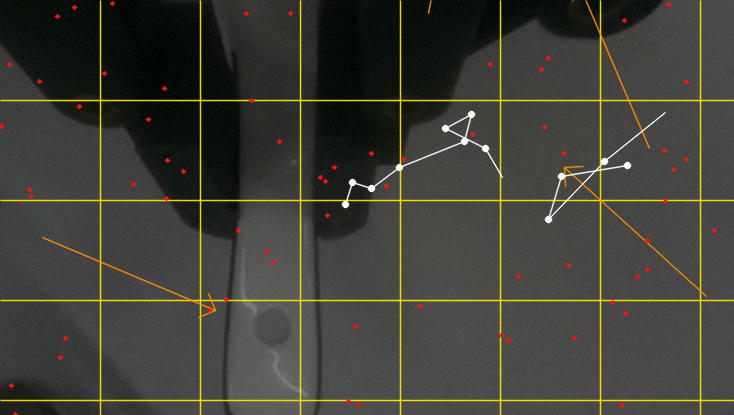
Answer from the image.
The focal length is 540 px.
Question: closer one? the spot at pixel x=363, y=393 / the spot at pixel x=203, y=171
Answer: the spot at pixel x=203, y=171

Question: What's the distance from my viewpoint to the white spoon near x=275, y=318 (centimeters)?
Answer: approximately 8 cm

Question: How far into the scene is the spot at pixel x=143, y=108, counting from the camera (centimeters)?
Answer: approximately 7 cm

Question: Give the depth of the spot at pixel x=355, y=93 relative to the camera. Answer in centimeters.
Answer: approximately 7 cm

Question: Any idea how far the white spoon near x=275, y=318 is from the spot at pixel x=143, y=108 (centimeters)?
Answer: approximately 3 cm

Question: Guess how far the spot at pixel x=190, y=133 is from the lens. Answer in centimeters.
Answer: approximately 7 cm

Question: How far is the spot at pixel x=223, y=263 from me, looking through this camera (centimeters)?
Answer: approximately 16 cm

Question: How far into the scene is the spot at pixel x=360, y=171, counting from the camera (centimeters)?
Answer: approximately 7 cm

